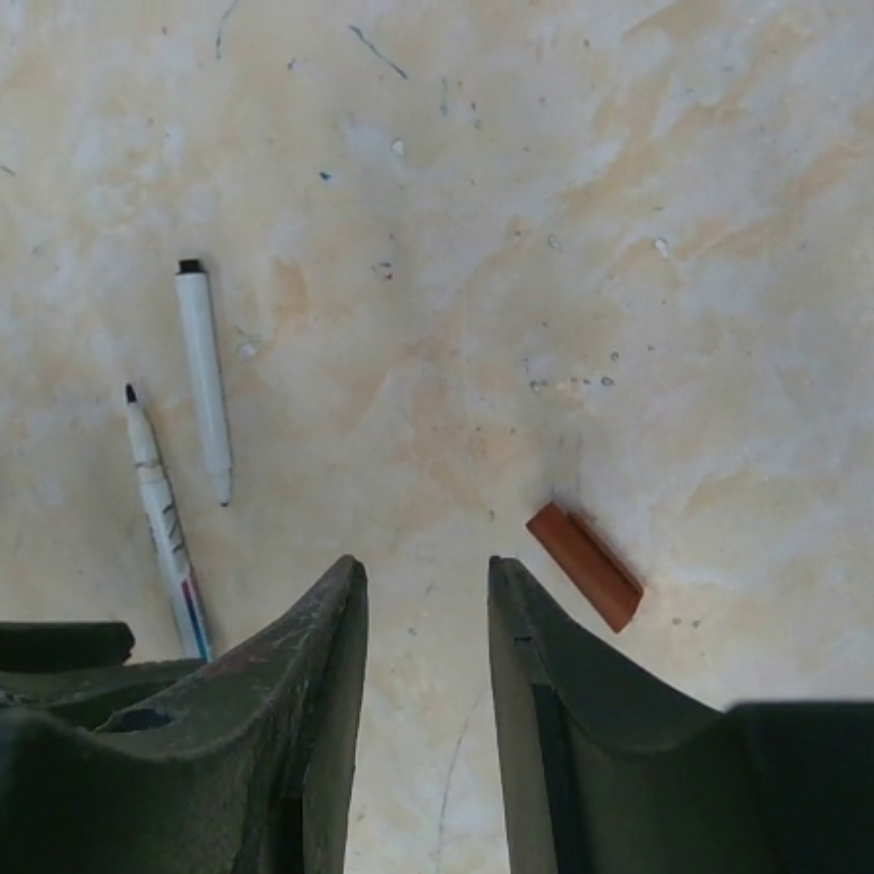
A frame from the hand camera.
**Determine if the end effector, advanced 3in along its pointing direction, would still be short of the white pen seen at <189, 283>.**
Yes.

